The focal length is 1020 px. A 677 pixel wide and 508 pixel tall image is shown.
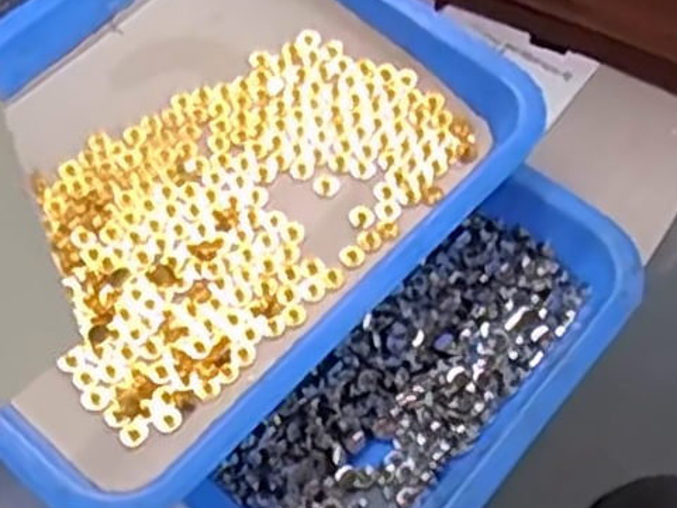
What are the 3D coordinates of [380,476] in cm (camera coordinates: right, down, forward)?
(1.8, 9.2, 42.1)

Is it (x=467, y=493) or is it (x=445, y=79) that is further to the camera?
(x=445, y=79)

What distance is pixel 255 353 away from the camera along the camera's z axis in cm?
41.6

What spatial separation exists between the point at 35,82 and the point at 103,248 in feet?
0.33

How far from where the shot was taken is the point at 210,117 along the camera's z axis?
0.48m

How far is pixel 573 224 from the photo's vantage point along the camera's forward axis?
468mm

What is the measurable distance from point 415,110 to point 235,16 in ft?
0.34

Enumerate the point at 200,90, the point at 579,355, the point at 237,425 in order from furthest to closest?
the point at 200,90
the point at 579,355
the point at 237,425

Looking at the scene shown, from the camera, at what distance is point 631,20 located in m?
0.52

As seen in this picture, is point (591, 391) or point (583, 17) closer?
point (583, 17)

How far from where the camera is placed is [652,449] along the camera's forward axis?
4.384ft

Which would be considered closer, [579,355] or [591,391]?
[579,355]

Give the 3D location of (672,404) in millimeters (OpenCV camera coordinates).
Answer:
(428, 194, 1329)

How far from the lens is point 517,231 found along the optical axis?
47.9 centimetres

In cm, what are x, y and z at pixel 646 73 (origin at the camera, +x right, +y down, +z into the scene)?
(15.8, -9.2, 53.9)

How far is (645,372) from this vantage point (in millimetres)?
1339

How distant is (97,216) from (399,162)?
0.454 ft

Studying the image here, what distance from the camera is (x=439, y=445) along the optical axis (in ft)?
1.41

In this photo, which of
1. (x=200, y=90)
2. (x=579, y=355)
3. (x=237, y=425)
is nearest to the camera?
(x=237, y=425)

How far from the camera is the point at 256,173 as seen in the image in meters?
0.46

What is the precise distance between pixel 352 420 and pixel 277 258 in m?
0.08

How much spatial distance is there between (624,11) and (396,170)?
14.7 centimetres

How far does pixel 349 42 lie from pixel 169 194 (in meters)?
0.12
